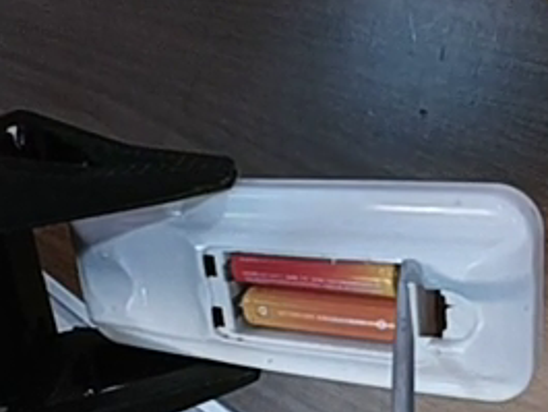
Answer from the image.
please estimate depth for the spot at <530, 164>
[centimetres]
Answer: Somewhere near 24.9 cm.
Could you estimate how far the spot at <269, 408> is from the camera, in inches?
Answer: Approximately 13.0 in.
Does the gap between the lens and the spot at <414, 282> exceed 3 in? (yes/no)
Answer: Yes
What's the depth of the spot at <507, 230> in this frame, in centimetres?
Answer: It's roughly 13.4 cm from the lens.
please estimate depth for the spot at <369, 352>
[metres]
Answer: The depth is 0.154 m.
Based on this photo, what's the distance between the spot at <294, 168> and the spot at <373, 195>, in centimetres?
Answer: 17.6 cm or so.
